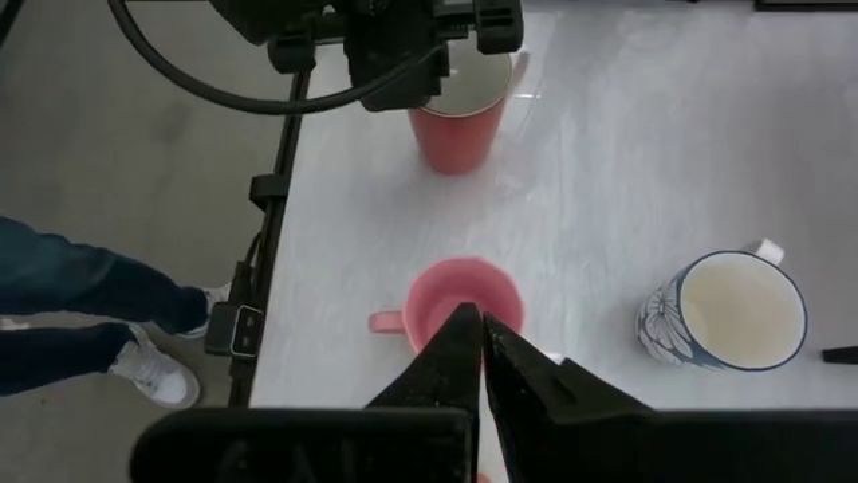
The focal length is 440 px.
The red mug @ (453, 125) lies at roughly 355mm from the camera.
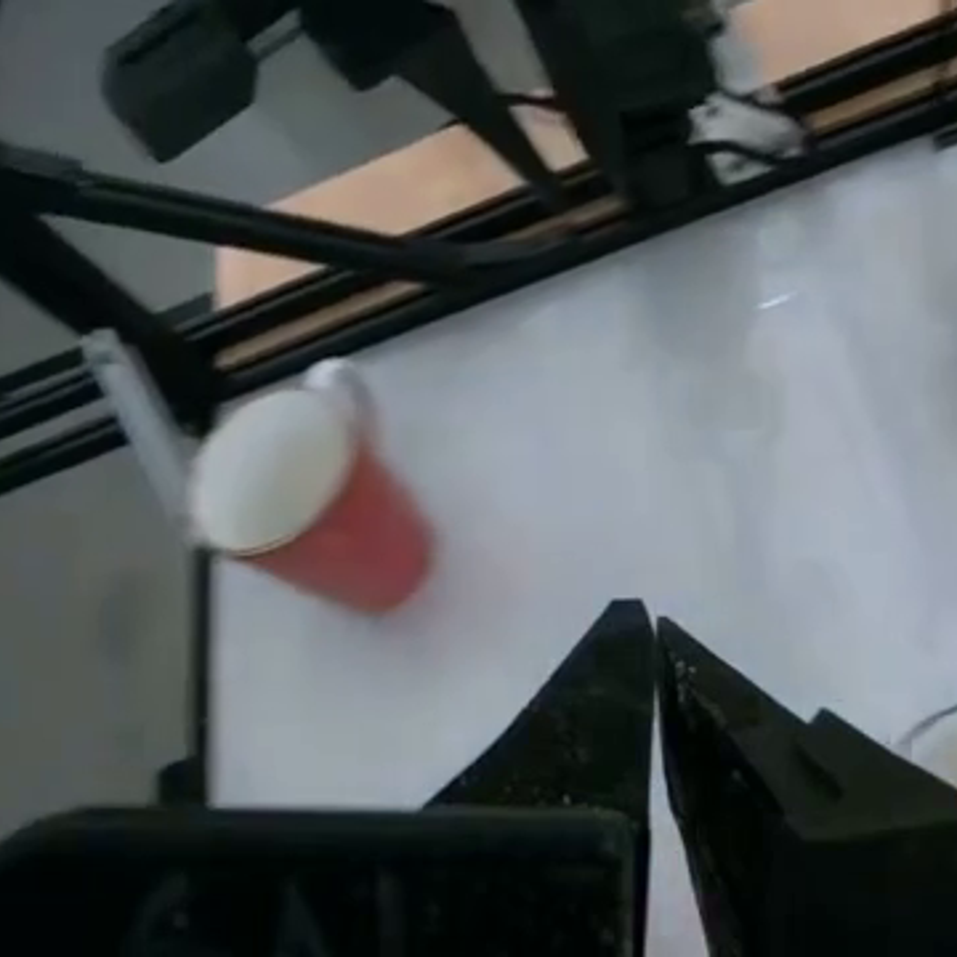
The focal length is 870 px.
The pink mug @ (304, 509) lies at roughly 406mm from the camera.
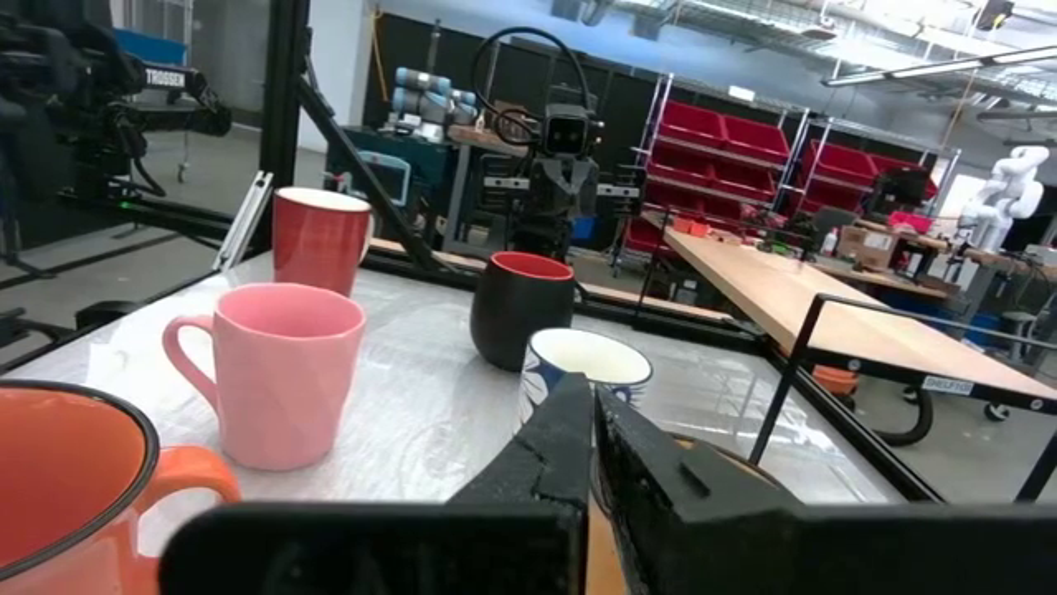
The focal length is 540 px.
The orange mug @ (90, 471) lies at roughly 209mm from the camera.
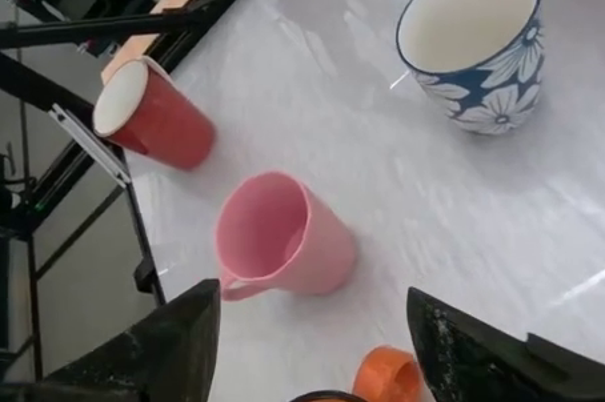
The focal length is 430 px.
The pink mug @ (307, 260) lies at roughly 308mm from the camera.
